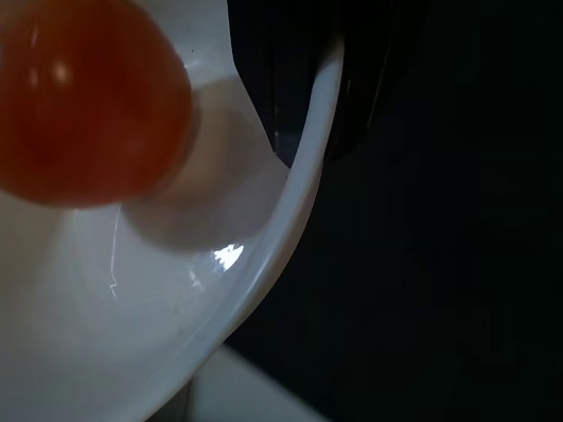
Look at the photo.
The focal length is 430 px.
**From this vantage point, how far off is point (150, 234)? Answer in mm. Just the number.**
138

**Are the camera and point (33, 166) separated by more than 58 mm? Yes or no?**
Yes

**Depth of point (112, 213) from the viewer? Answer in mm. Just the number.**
146

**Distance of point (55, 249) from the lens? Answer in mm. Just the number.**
148

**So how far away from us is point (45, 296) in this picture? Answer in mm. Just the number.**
141

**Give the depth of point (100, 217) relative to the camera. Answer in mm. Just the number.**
147

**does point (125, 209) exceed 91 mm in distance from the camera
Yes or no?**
Yes

